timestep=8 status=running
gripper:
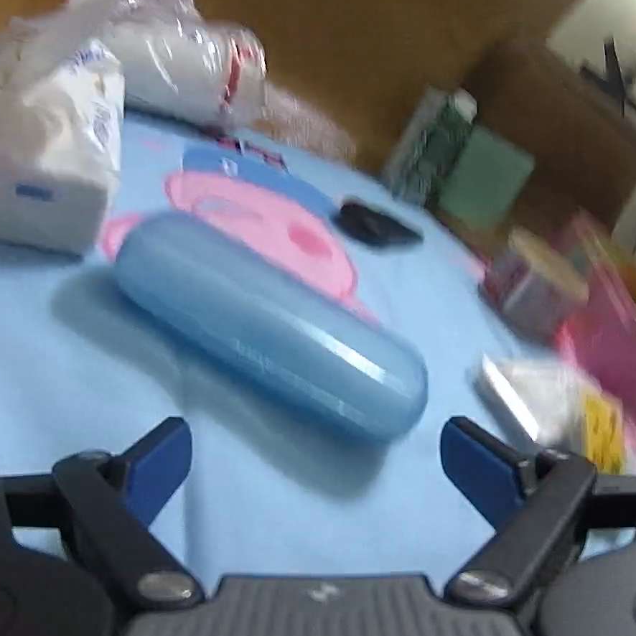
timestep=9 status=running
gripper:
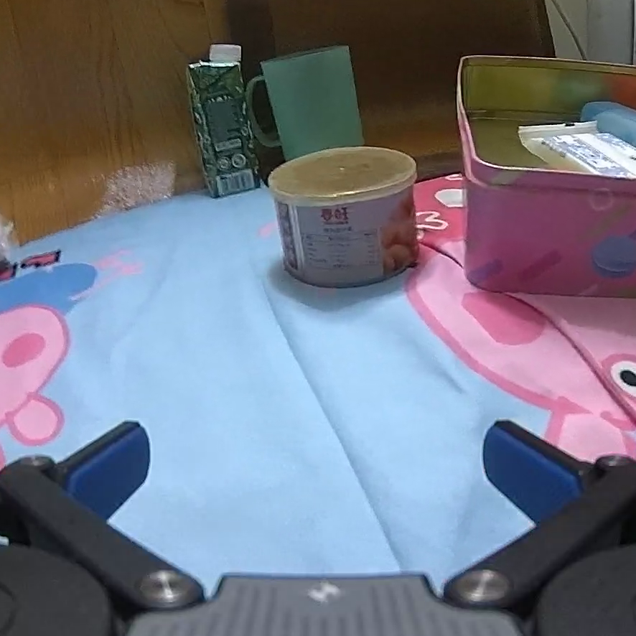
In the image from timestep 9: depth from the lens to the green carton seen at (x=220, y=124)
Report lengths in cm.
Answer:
42.1
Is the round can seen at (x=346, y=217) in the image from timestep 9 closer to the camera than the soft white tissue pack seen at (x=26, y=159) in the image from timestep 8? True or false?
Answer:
false
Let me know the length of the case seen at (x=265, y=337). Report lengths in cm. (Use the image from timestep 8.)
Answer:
13.8
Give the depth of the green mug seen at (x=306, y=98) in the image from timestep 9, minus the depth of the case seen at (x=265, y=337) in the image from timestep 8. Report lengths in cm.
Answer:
23.3
